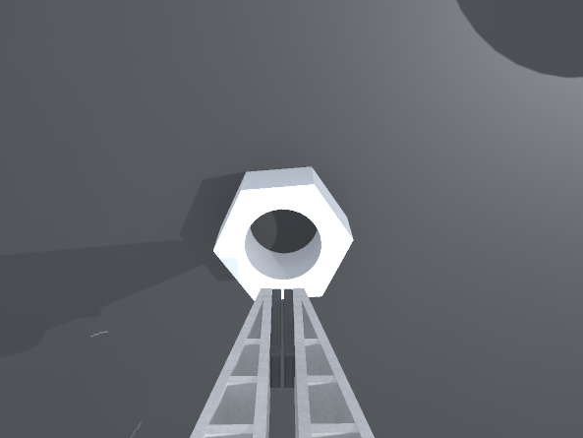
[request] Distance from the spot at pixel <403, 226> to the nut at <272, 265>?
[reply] 4.8 cm.
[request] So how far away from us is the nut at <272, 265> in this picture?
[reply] 17.9 cm.
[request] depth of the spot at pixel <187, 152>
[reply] 17.7 cm.
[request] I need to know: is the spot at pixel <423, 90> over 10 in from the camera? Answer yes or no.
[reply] No.
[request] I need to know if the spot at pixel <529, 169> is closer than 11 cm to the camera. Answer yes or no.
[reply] No.
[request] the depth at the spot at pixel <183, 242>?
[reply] 18.8 cm.
